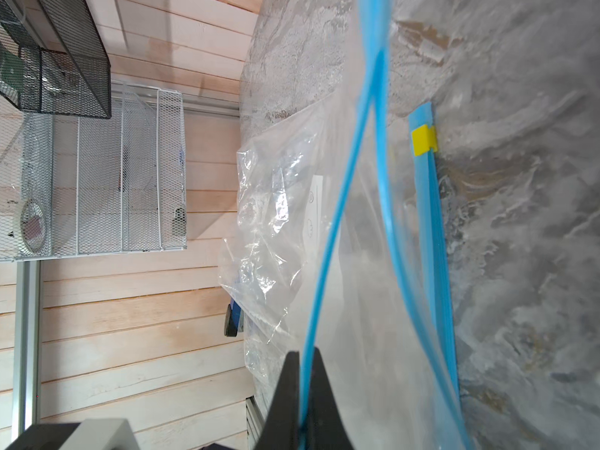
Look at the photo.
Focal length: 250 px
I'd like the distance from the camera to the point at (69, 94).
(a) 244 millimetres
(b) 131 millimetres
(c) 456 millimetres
c
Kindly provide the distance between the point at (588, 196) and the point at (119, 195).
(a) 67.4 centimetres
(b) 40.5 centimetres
a
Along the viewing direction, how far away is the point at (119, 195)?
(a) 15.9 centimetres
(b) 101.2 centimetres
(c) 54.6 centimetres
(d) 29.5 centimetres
c
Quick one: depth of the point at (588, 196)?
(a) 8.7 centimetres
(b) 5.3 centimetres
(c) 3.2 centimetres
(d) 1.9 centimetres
a
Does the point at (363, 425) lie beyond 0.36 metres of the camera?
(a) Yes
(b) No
b
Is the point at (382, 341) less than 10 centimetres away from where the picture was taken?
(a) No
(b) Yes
a
